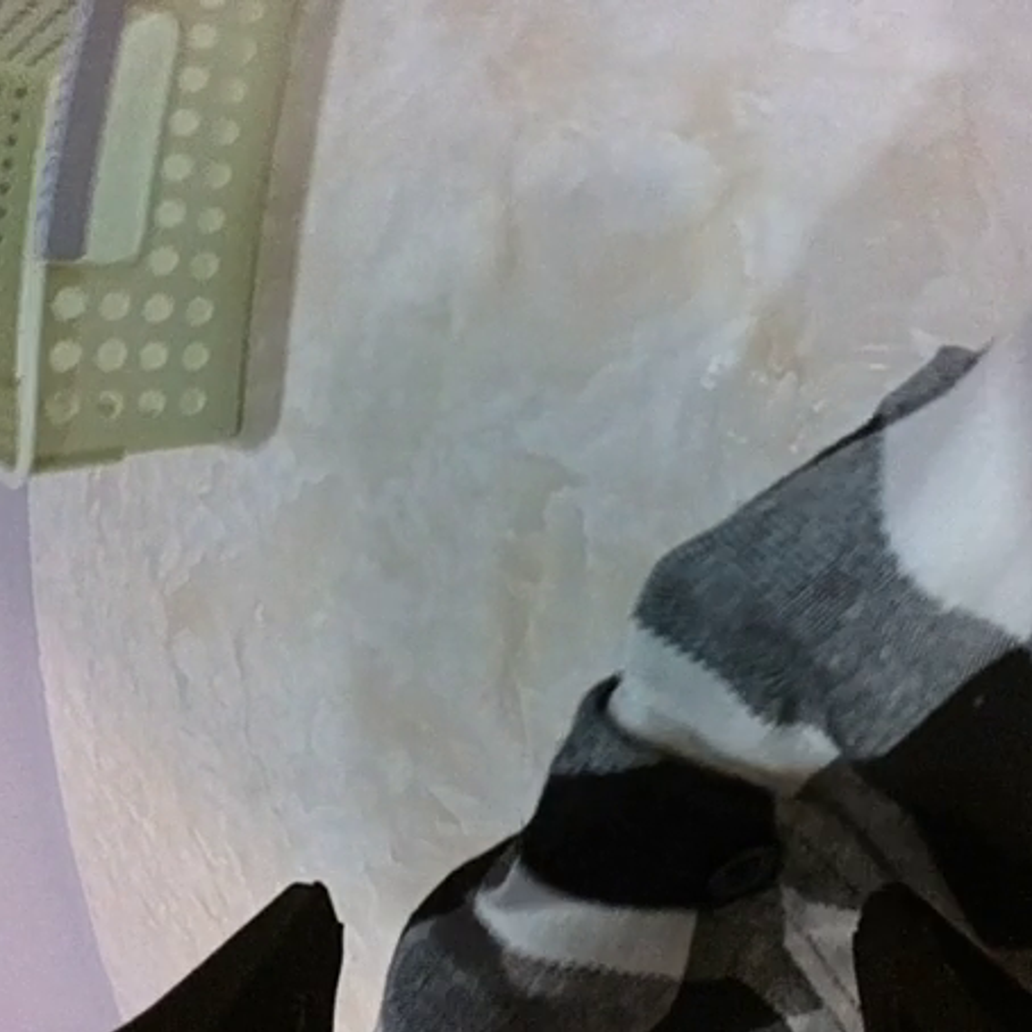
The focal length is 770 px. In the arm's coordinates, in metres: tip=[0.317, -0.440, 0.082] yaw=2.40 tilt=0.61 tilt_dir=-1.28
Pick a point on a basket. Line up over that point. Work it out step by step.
Basket: pixel (42, 362)
Spot straight below the gripper: (620, 911)
Gap right in the image: about -0.170 m
Gap up in the image: about 0.088 m
Image right, in the arm's axes = (cos(yaw), sin(yaw)) = (cos(2.40), sin(2.40)) = (-0.737, 0.675)
Image up, in the arm's axes = (-sin(yaw), cos(yaw)) = (-0.675, -0.737)
Move = gap right * image right + gap up * image up = -0.170 * (-0.737, 0.675) + 0.088 * (-0.675, -0.737) = (0.066, -0.180) m
New position = tip + move = (0.317, -0.440) + (0.066, -0.180) = (0.383, -0.620) m
Length of the move = sqrt(0.066^2 + (-0.180)^2) = 0.192 m
Lined up to begin with (within 0.02 m)? 0.192 >= 0.02, so no
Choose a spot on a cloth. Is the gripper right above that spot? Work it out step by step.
Cloth: pixel (996, 664)
Spot straight below the gripper: (620, 911)
Gap right in the image: about 0.043 m
Gap up in the image: about 0.042 m
Image right, in the arm's axes = (cos(yaw), sin(yaw)) = (cos(2.40), sin(2.40)) = (-0.737, 0.675)
Image up, in the arm's axes = (-sin(yaw), cos(yaw)) = (-0.675, -0.737)
Move = gap right * image right + gap up * image up = 0.043 * (-0.737, 0.675) + 0.042 * (-0.675, -0.737) = (-0.060, -0.002) m
New position = tip + move = (0.317, -0.440) + (-0.060, -0.002) = (0.257, -0.442) m
Length of the move = sqrt((-0.060)^2 + (-0.002)^2) = 0.060 m
Lined up (within 0.02 m)? 0.060 >= 0.02, so no
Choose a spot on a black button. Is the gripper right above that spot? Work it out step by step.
Black button: pixel (753, 869)
Spot straight below the gripper: (620, 911)
Gap right in the image: about 0.012 m
Gap up in the image: about 0.000 m
Image right, in the arm's axes = (cos(yaw), sin(yaw)) = (cos(2.40), sin(2.40)) = (-0.737, 0.675)
Image up, in the arm's axes = (-sin(yaw), cos(yaw)) = (-0.675, -0.737)
Move = gap right * image right + gap up * image up = 0.012 * (-0.737, 0.675) + 0.000 * (-0.675, -0.737) = (-0.009, 0.008) m
New position = tip + move = (0.317, -0.440) + (-0.009, 0.008) = (0.308, -0.432) m
Length of the move = sqrt((-0.009)^2 + 0.008^2) = 0.012 m
Lined up (within 0.02 m)? 0.012 < 0.02, so yes
